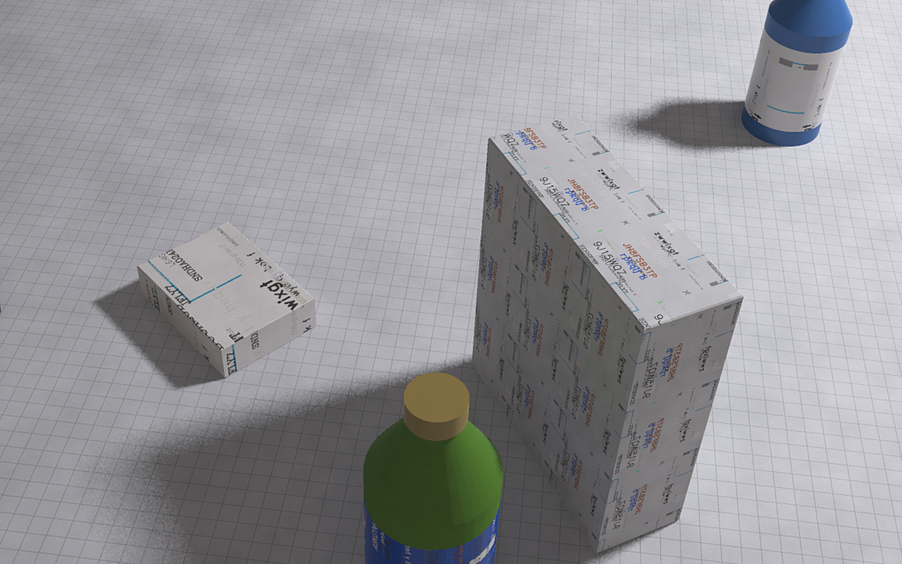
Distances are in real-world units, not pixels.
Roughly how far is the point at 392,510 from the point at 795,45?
55.7 centimetres

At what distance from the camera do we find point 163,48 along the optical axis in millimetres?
1054

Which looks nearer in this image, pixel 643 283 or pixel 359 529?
pixel 643 283

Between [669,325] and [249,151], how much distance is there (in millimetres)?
487

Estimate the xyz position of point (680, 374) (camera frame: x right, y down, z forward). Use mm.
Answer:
(116, 47, 597)

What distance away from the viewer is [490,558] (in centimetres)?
59.7

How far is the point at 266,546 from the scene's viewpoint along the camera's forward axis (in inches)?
26.78

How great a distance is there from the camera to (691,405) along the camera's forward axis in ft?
2.041

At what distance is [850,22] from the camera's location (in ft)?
3.027

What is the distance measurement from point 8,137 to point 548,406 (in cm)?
52.7

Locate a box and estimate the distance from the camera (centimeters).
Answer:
[227,298], 78.7 centimeters

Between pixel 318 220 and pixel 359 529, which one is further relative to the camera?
pixel 318 220

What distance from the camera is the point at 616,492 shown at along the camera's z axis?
0.648m

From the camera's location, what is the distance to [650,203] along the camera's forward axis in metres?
0.624

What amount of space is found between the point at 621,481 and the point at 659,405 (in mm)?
59

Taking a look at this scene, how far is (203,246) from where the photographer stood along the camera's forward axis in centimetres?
82.4

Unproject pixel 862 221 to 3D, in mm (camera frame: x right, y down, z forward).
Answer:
(320, -47, 914)

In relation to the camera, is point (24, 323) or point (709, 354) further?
point (24, 323)
